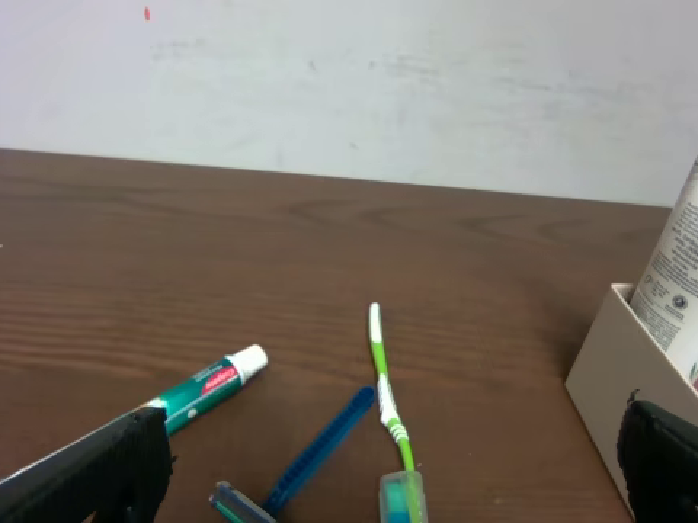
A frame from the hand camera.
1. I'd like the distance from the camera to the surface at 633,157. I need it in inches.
23.4 inches
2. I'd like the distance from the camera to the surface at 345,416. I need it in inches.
11.7 inches
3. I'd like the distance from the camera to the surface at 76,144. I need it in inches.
23.7 inches
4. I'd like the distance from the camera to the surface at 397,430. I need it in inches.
11.4 inches
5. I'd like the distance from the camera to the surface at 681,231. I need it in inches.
9.4 inches
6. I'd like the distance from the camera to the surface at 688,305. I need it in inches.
9.2 inches
